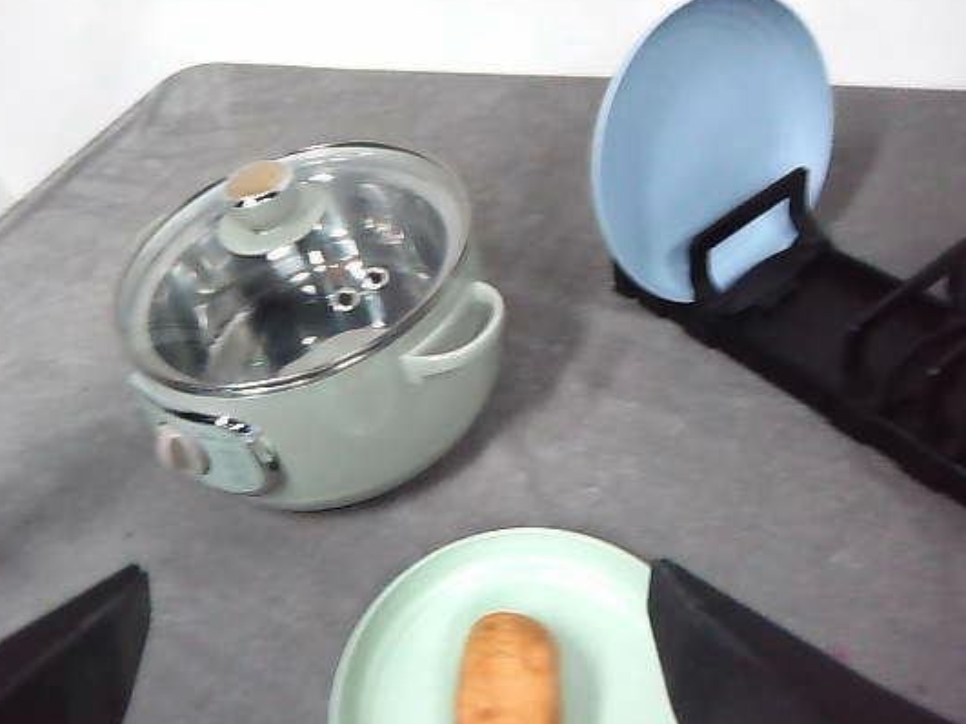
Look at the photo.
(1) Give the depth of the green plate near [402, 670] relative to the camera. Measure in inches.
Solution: Its depth is about 18.2 in.
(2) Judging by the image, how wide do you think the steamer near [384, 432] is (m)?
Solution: That'd be about 0.223 m.
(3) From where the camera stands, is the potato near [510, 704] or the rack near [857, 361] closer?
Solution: the potato
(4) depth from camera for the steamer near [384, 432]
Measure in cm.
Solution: Around 49.0 cm.
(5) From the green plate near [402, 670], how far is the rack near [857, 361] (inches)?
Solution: Looks like 12.5 in.
